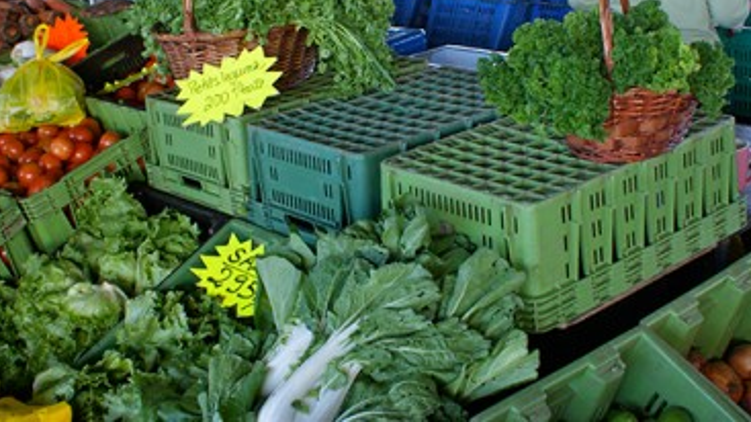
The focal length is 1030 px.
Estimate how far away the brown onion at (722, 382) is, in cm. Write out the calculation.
Endpoints: (703, 364), (741, 398)
Physical size: about 10.3 cm
Size in pixels = sqrt((741 - 703)^2 + (398 - 364)^2) = 51 px
Depth = focal length * physical size / size in pixels = 1030 * 10.3 / 51 = 208.0 cm
